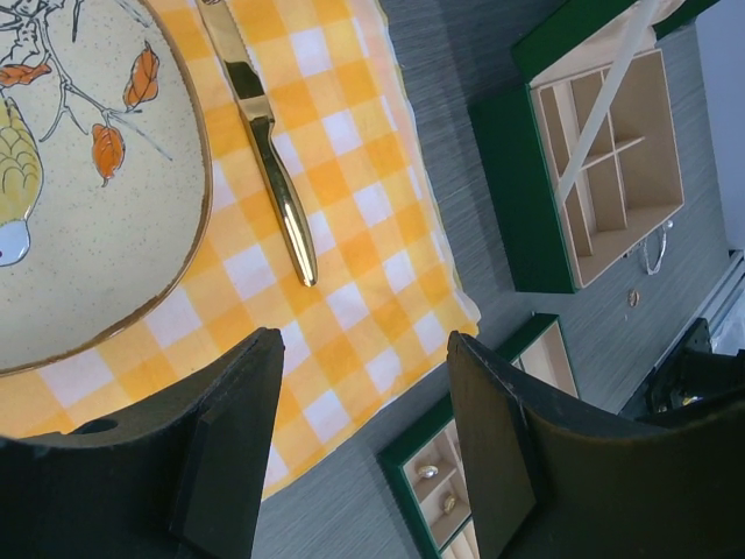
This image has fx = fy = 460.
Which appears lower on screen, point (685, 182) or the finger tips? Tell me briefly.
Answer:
In the shot, the finger tips appear lower than point (685, 182).
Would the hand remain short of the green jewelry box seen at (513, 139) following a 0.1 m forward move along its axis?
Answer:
yes
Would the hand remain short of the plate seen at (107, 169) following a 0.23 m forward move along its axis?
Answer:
no
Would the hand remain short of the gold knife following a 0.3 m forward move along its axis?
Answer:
no
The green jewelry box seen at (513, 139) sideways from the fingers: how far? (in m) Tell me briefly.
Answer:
Should be 0.116 m right.
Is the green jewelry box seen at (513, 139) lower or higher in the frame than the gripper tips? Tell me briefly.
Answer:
In the frame, the green jewelry box seen at (513, 139) appears higher than the gripper tips.
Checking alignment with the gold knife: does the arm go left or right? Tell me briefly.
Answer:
Left, I think.
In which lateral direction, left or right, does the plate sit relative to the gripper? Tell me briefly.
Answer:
That's left.
